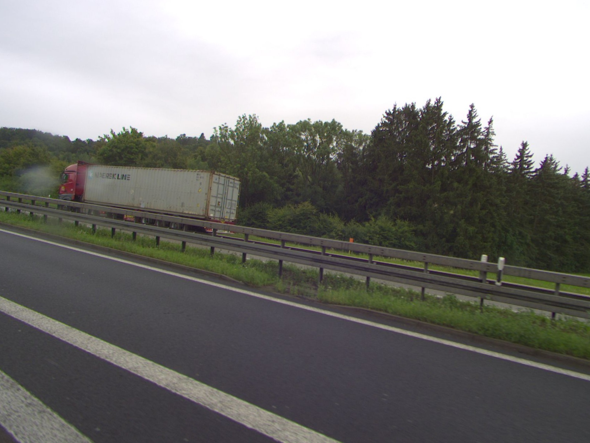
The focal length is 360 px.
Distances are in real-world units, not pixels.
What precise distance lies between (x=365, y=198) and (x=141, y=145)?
30.1 meters

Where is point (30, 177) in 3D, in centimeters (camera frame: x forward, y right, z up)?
(5585, -3901, 615)

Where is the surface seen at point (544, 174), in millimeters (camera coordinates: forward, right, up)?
(47802, 33704, 6116)

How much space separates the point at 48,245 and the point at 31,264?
4.12m

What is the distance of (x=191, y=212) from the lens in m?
20.9

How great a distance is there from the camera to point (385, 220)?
4070 centimetres

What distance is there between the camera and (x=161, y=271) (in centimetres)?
951

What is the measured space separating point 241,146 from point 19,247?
147 feet

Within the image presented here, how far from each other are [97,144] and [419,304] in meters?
46.6

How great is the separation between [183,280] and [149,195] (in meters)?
15.9

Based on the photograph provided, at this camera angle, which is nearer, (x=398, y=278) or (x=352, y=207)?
(x=398, y=278)

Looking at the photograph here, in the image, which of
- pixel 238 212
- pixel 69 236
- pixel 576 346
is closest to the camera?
pixel 576 346

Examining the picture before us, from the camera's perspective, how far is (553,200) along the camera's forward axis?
46.8 m

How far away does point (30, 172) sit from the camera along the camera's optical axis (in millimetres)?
60584

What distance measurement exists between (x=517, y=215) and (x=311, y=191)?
1226 inches

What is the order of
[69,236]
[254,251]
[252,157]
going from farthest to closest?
[252,157]
[69,236]
[254,251]

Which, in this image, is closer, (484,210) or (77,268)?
(77,268)

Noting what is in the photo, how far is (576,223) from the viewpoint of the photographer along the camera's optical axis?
50.9 metres

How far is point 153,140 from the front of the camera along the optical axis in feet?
151

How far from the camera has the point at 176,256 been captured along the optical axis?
1144cm

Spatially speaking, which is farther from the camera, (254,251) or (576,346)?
(254,251)

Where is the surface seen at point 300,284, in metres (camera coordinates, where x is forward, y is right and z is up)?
(9.88, 0.17, -1.64)

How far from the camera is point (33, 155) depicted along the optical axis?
61.5m
